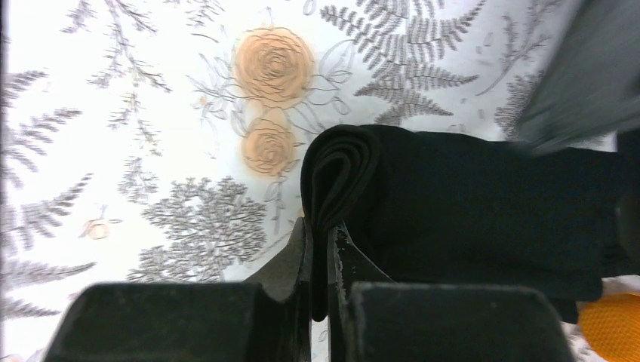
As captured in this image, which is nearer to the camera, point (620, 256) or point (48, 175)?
point (48, 175)

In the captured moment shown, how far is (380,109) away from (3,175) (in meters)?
0.18

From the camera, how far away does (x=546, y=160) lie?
205mm

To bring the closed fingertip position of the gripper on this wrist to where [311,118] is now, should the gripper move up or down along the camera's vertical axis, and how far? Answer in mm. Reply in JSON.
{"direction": "up", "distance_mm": 53}

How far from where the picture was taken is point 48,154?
146 mm

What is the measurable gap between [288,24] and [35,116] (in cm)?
12.3

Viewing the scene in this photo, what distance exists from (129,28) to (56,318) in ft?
0.46

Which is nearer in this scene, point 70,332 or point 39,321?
point 70,332

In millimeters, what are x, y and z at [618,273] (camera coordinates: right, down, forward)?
(200, 60, 219)

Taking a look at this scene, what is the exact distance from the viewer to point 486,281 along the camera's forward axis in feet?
0.63

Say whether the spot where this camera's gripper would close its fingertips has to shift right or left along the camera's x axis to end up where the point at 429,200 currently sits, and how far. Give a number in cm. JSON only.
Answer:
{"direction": "right", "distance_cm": 6.2}

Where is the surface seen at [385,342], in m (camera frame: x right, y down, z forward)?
(0.006, 0.014, 0.030)

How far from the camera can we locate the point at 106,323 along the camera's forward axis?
3.1 centimetres

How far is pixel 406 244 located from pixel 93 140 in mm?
167

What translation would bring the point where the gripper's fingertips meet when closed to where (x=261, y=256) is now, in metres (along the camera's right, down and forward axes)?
(-0.032, 0.020, 0.025)

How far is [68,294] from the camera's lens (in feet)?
0.50

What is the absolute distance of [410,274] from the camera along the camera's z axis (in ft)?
0.61

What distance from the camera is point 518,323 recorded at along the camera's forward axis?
0.100 ft

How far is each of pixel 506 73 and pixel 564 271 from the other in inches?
5.18

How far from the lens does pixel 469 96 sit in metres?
0.19

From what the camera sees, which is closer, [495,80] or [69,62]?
[69,62]

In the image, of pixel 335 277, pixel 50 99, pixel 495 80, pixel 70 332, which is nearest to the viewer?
pixel 70 332

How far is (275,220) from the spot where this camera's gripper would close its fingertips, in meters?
0.04

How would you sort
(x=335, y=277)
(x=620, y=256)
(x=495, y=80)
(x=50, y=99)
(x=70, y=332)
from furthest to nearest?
1. (x=620, y=256)
2. (x=495, y=80)
3. (x=50, y=99)
4. (x=335, y=277)
5. (x=70, y=332)

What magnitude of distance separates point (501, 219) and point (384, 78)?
4.36 inches

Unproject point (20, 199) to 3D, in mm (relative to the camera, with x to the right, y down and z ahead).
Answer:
(-136, 7, 145)

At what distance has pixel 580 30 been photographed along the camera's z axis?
12.2 centimetres
